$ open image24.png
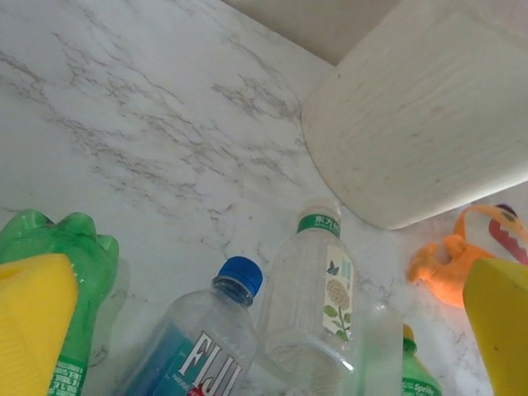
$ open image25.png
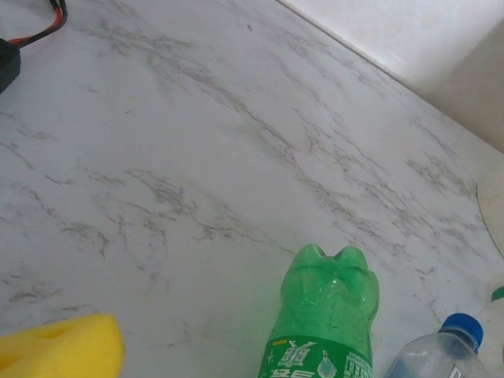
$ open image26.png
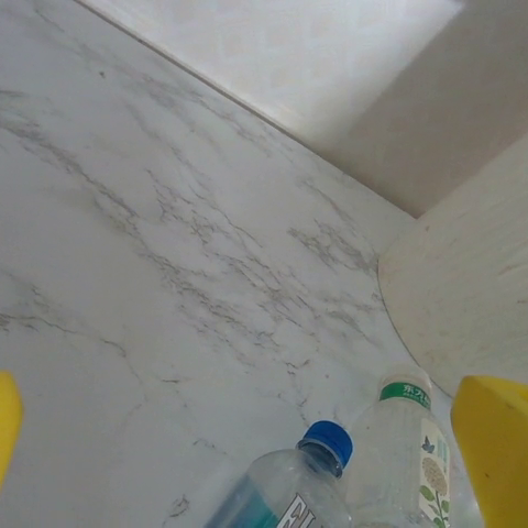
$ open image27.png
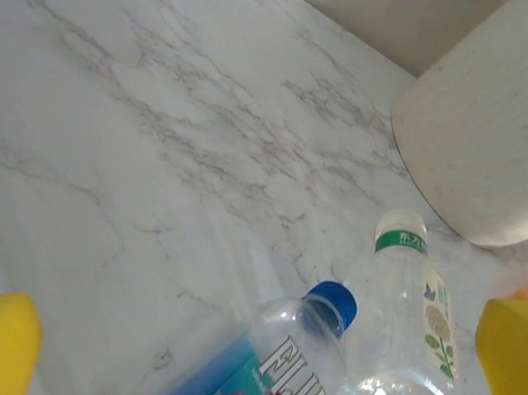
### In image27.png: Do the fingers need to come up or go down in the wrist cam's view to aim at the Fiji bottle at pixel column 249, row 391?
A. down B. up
A. down

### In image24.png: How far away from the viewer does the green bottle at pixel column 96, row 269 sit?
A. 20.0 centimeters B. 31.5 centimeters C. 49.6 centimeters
A. 20.0 centimeters

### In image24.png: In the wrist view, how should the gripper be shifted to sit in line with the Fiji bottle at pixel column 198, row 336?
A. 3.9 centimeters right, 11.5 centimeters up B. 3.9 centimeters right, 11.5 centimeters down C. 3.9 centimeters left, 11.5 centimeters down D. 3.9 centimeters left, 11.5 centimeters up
C. 3.9 centimeters left, 11.5 centimeters down

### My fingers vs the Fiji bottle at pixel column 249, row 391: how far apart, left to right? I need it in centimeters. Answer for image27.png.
0.4 centimeters left

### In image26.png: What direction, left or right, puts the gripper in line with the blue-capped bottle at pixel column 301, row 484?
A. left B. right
B. right

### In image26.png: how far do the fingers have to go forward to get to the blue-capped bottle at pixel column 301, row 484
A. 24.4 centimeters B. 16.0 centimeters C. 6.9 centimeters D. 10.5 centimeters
C. 6.9 centimeters

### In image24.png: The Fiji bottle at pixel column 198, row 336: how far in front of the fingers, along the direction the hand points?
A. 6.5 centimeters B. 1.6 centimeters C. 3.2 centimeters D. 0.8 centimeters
A. 6.5 centimeters

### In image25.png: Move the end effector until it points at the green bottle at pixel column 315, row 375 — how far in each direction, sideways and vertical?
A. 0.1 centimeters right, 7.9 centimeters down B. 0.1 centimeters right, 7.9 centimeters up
A. 0.1 centimeters right, 7.9 centimeters down

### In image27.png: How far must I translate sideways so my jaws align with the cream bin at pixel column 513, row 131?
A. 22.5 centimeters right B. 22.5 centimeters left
A. 22.5 centimeters right

